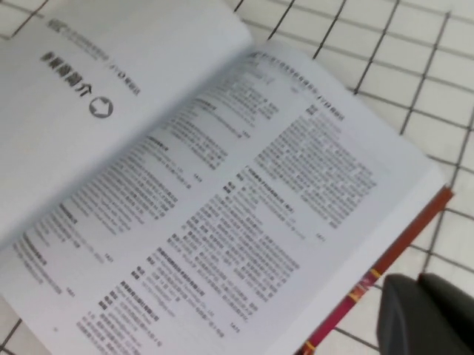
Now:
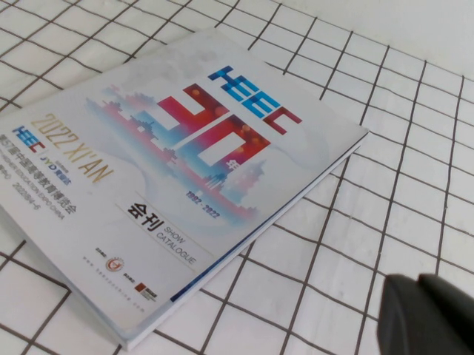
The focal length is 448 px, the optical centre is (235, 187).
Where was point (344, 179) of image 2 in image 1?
[430, 253]
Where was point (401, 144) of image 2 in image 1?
out of view
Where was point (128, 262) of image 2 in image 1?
out of view
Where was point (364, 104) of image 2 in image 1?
[467, 127]
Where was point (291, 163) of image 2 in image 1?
[357, 242]
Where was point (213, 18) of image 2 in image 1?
[269, 24]
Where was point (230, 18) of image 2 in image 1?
[290, 18]
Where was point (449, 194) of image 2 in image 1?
out of view
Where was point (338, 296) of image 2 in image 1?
out of view
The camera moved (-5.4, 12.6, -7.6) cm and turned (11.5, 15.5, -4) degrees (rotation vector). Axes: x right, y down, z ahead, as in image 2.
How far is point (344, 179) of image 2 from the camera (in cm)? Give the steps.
Same point in image 1: (430, 253)
Lens distortion: small
Corrected for the turn = (430, 253) rotated by (-11.5, -15.5, 4) degrees = (296, 350)
Disparity in y = 350 − 179 = 171 px
Pixels from centre = 350 − 187 = 163 px
Depth = (focal length × move down − pixels from centre × move ahead) / disparity = (448 × 12.6 − 163 × (-7.6)) / 171 = (5644.8 − (-1238.8)) / 171 = 6883.6 / 171 = 40.3 cm
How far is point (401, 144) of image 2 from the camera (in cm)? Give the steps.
Same point in image 1: out of view, so can't triangulate
Estimated depth ≈ 45.0 cm
